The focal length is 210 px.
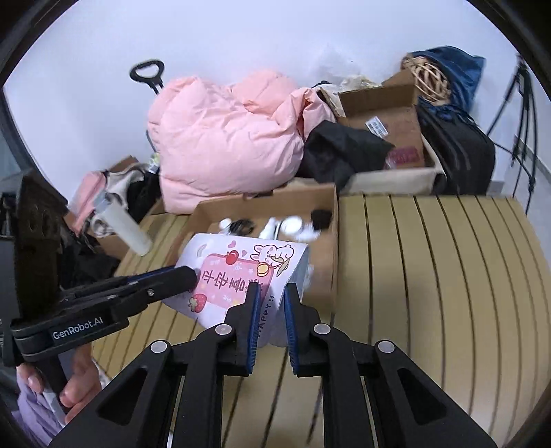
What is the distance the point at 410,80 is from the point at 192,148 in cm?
55.9

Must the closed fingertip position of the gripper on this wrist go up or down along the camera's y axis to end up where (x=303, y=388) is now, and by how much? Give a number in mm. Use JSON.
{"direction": "down", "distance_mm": 170}

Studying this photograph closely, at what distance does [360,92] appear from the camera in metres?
0.364

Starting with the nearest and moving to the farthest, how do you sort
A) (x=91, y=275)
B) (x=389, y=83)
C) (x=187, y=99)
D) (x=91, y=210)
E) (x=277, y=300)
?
(x=277, y=300) < (x=187, y=99) < (x=389, y=83) < (x=91, y=275) < (x=91, y=210)

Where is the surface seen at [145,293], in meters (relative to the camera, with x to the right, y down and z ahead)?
(-0.078, 0.037, 0.110)

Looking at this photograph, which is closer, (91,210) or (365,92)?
(365,92)

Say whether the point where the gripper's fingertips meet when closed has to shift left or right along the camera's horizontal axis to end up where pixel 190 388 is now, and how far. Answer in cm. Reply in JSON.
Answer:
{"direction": "left", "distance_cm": 2.5}

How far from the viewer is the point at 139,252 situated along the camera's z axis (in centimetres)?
52.1

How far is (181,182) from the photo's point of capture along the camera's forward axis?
48.2 cm

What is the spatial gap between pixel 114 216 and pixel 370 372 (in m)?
0.580

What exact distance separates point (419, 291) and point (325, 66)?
77.0 centimetres

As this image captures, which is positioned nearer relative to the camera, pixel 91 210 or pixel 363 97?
pixel 363 97

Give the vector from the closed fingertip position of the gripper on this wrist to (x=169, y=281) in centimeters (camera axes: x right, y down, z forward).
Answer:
(-7.1, -0.4, 0.2)

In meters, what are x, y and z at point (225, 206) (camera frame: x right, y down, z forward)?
(-0.101, -0.059, 0.457)

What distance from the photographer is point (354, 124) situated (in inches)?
18.53

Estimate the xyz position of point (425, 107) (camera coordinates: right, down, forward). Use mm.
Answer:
(501, -411, 462)

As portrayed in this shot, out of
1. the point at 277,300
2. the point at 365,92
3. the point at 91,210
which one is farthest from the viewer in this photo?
the point at 91,210

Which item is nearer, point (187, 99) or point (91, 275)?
point (187, 99)

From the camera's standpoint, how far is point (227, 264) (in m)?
0.150

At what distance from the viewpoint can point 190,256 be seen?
168mm

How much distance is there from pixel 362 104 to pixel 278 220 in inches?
13.91

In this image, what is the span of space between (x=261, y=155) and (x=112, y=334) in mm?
561

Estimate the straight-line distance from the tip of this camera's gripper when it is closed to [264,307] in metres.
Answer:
0.013

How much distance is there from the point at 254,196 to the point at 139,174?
22.95 inches

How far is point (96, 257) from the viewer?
0.705m

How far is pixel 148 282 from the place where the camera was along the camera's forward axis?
119 mm

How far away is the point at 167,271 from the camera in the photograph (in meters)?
0.136
